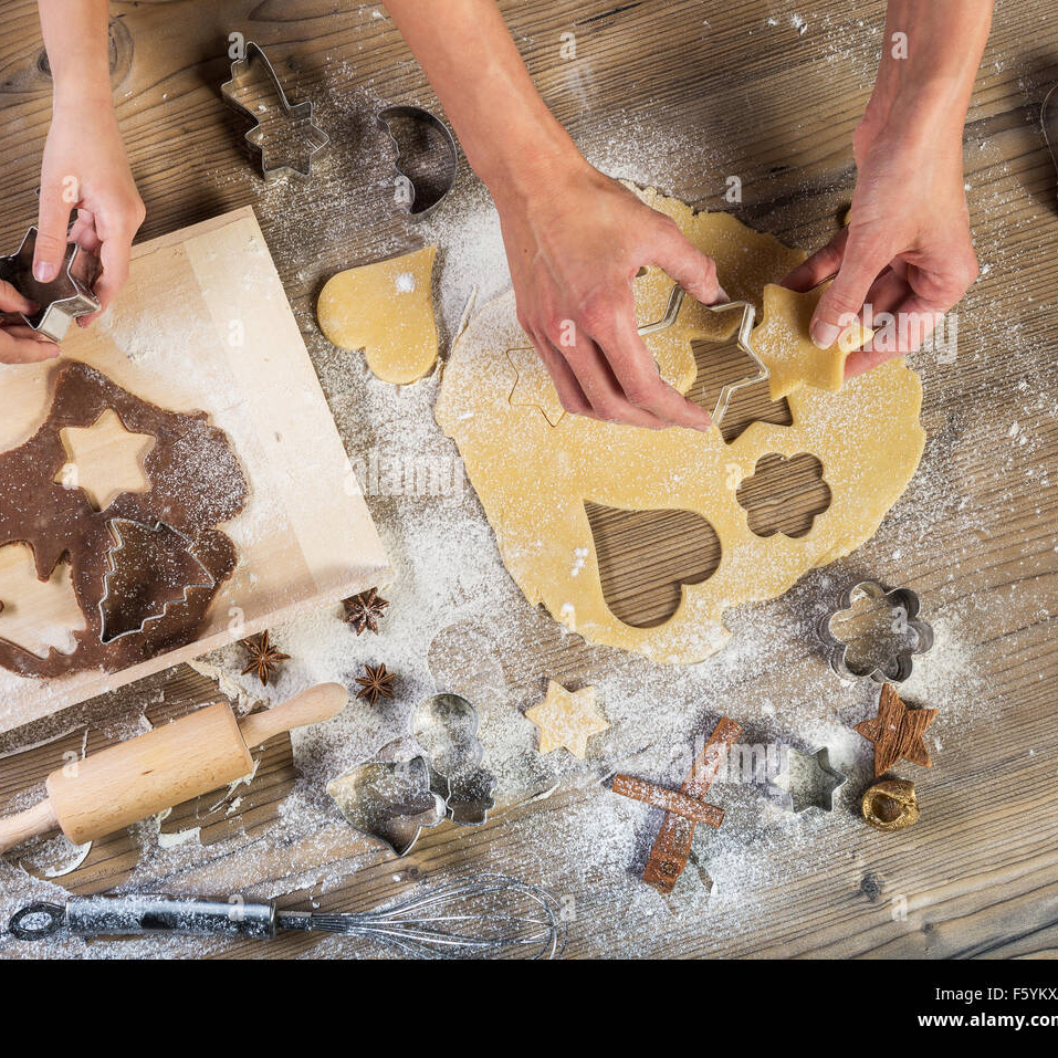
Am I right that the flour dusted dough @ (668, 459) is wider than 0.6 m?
No.
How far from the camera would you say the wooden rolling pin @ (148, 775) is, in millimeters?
The camera is 533 mm from the wooden rolling pin @ (148, 775).
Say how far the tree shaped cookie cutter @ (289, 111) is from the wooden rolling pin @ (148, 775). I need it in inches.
It's about 14.3 in.
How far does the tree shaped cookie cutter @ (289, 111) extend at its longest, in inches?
close to 3.1 in
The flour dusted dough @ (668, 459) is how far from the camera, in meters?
Roughly 0.593 m.
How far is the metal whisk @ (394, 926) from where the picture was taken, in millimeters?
583 mm from the camera.
